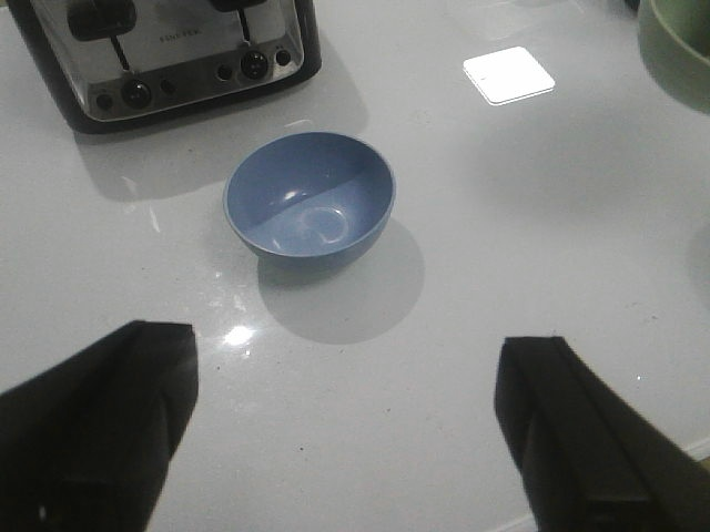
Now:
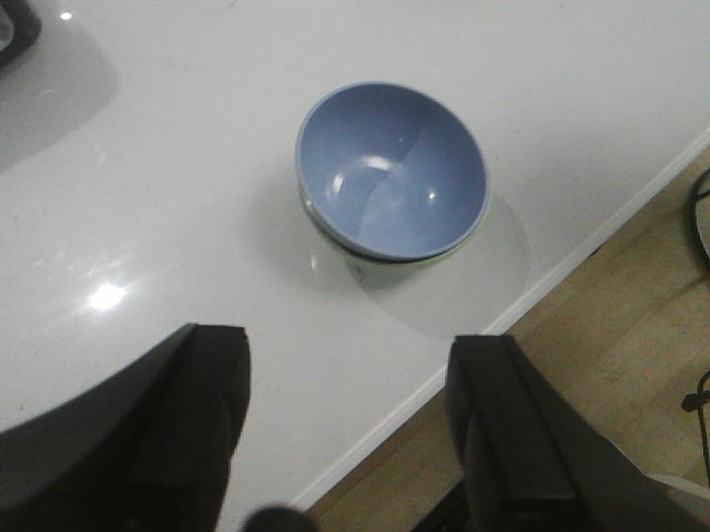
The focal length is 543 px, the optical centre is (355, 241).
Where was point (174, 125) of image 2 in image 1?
[408, 163]
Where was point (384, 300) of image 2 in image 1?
hidden
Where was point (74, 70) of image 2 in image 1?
[336, 103]
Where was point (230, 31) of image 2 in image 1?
[475, 97]
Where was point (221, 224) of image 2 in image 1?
[432, 255]
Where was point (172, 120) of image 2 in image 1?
[407, 158]
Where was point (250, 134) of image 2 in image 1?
[475, 185]
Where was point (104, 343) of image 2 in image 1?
[307, 327]
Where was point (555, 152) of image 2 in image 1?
out of view
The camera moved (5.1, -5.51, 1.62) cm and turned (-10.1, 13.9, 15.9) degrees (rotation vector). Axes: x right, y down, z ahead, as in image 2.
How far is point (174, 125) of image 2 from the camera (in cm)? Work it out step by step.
Same point in image 1: (408, 163)
Lens distortion: small
Corrected for the turn = (408, 163) rotated by (10.1, -13.9, -15.9) degrees = (238, 67)
Shift in x = 238 − 174 = 64 px
Pixels from centre = 238 − 355 = -117 px
Depth = (focal length × move right − pixels from centre × move ahead) / shift = (543 × 5.1 − (-117) × 1.62) / 64 = (2769.3 − (-189.54)) / 64 = 2958.84 / 64 = 46.2 cm
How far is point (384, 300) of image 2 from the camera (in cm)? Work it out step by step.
Same point in image 1: hidden, so can't triangulate
Depth ≈ 39.8 cm
